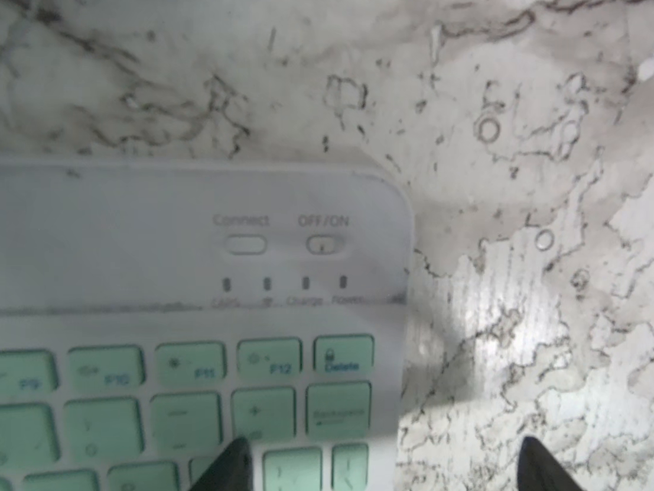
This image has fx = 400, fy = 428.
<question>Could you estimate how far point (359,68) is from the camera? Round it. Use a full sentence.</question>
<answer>Seen from the camera, point (359,68) lies at a depth of 8 centimeters.</answer>
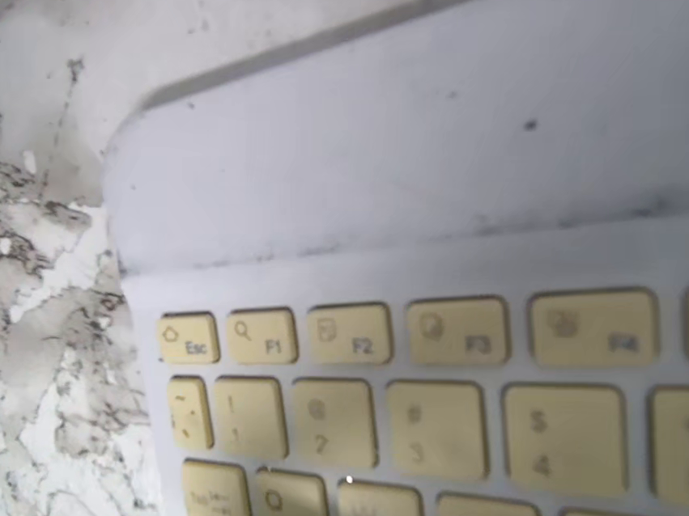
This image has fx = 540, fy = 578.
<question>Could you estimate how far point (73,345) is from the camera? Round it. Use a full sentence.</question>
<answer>Seen from the camera, point (73,345) lies at a depth of 13 centimeters.</answer>
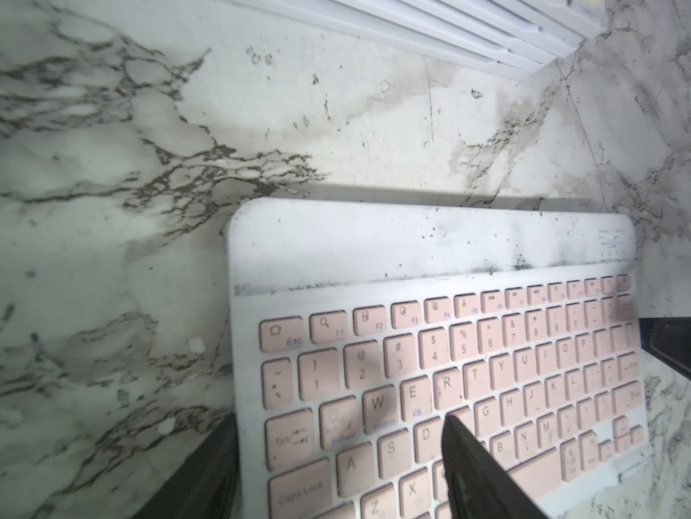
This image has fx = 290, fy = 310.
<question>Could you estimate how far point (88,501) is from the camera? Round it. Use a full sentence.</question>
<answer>Seen from the camera, point (88,501) lies at a depth of 7 centimeters.</answer>
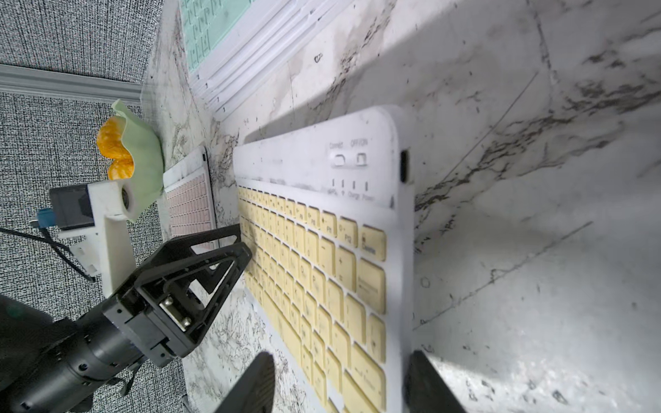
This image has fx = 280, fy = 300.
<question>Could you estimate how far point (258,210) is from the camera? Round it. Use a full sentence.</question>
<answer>Seen from the camera, point (258,210) lies at a depth of 23 centimeters.</answer>
